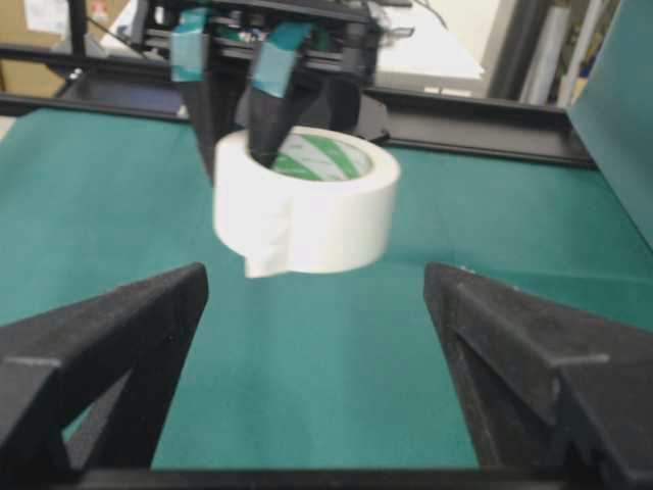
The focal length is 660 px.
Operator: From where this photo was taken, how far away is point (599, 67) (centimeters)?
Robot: 87.4 cm from the camera.
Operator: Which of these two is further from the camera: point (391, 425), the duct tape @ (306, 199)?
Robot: Point (391, 425) is further.
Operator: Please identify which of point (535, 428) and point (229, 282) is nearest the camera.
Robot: Pretty sure it's point (535, 428).
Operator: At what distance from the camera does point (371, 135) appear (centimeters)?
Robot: 77.4 cm.
